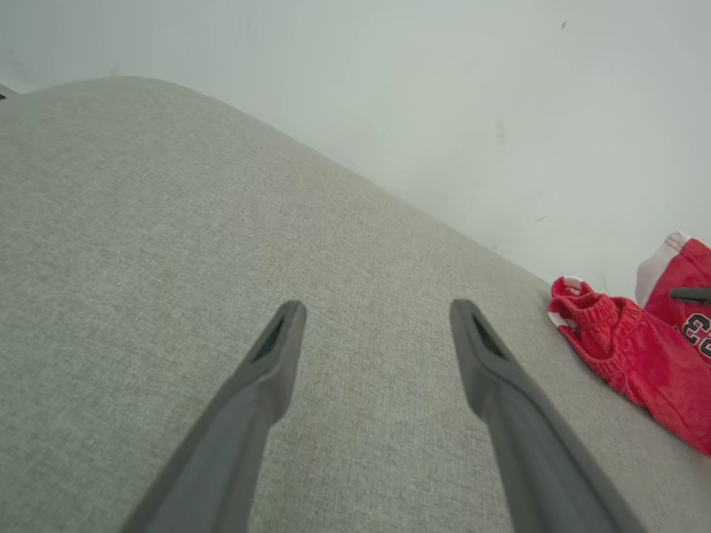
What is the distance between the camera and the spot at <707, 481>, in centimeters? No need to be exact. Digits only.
26
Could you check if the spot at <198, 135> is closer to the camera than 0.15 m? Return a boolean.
false
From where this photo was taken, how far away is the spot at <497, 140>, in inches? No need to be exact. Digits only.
22
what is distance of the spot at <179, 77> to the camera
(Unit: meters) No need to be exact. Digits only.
0.61
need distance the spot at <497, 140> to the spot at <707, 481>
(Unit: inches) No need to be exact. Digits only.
19
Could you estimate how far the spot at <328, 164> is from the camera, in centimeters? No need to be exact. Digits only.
38
